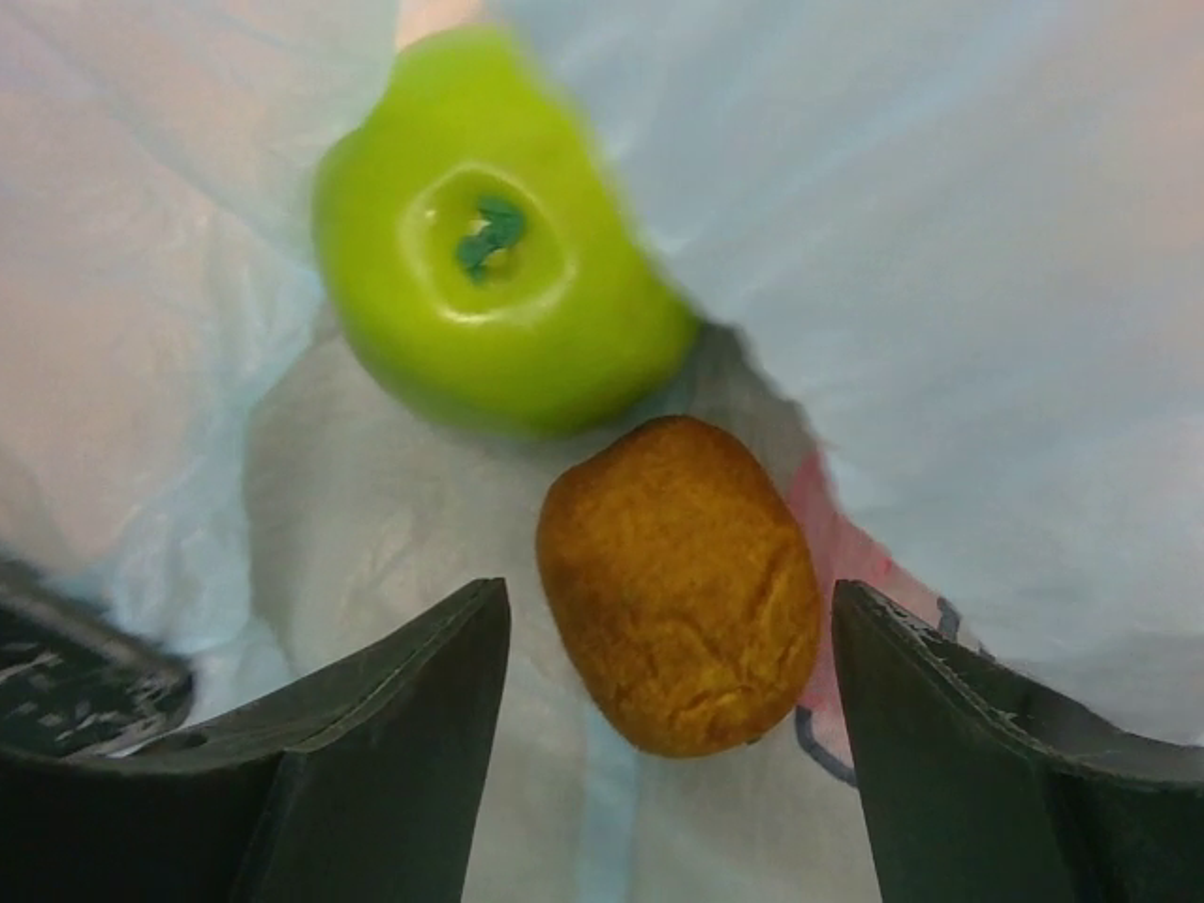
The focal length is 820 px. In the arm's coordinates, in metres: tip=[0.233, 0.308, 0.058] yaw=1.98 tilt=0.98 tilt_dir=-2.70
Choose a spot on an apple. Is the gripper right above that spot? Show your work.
Apple: at (497, 234)
Where the gripper would land: (671, 607)
Offset right in the picture ≈ -0.030 m
Offset up in the picture ≈ 0.066 m
Picture right, in the arm's axes = (cos(yaw), sin(yaw)) = (cos(1.98), sin(1.98)) = (-0.398, 0.917)
Picture up, in the arm's axes = (-sin(yaw), cos(yaw)) = (-0.917, -0.398)
Move = offset right × picture right + offset up × picture up = -0.030 × (-0.398, 0.917) + 0.066 × (-0.917, -0.398) = (-0.049, -0.054) m
Target = tip + move = (0.233, 0.308) + (-0.049, -0.054) = (0.184, 0.254) m
Distance to move = √((-0.049)² + (-0.054)²) = 0.073 m
Lined up (within 0.02 m)? 0.073 ≥ 0.02, so no
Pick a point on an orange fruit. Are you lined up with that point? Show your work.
Orange fruit: at (681, 586)
Where the gripper would land: (671, 607)
Offset right in the picture ≈ 0.002 m
Offset up in the picture ≈ 0.004 m
Picture right, in the arm's axes = (cos(yaw), sin(yaw)) = (cos(1.98), sin(1.98)) = (-0.398, 0.917)
Picture up, in the arm's axes = (-sin(yaw), cos(yaw)) = (-0.917, -0.398)
Move = offset right × picture right + offset up × picture up = 0.002 × (-0.398, 0.917) + 0.004 × (-0.917, -0.398) = (-0.004, 0.000) m
Target = tip + move = (0.233, 0.308) + (-0.004, 0.000) = (0.229, 0.308) m
Distance to move = √((-0.004)² + 0.000²) = 0.004 m
Lined up (within 0.02 m)? 0.004 < 0.02, so yes
